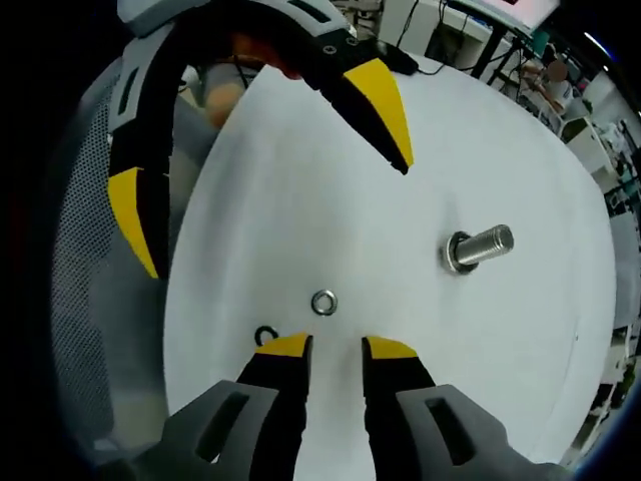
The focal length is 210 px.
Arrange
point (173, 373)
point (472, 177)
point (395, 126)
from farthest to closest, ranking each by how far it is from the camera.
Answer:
point (472, 177) > point (173, 373) > point (395, 126)

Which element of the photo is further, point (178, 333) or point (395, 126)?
point (178, 333)

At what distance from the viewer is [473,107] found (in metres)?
0.216

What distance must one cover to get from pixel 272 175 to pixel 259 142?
45mm

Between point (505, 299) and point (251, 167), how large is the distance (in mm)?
278

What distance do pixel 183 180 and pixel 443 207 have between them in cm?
25.8

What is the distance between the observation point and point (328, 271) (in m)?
0.158

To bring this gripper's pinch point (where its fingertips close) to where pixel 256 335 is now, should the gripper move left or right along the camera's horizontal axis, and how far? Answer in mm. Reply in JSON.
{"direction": "left", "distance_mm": 58}

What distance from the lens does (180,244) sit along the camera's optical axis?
160mm

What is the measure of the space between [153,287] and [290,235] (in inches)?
5.80

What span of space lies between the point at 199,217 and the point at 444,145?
0.850 ft

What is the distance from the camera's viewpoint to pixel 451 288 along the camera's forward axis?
0.156 meters

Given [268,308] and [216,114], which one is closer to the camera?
[268,308]

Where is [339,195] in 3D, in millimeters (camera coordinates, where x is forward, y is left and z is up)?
(172, -9, 41)

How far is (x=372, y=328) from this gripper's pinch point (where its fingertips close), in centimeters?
3.7

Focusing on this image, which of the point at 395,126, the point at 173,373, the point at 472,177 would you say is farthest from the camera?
the point at 472,177

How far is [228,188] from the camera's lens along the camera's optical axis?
6.80 inches

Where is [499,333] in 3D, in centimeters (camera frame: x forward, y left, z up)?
(14.5, -16.9, -8.7)

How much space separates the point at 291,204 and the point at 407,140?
111 millimetres

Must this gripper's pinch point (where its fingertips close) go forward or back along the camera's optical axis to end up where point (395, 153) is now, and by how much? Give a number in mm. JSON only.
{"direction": "back", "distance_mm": 43}

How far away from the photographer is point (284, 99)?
20.1cm

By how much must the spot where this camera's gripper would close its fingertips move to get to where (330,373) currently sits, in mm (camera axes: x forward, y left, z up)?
(14, 3, -35)

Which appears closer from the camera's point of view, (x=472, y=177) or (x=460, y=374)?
(x=460, y=374)

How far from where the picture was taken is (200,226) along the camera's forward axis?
0.164m

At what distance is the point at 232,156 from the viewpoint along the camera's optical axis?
18.1 centimetres

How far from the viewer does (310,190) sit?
173 mm

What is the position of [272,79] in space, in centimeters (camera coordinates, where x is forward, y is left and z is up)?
(21.3, 7.4, 22.1)
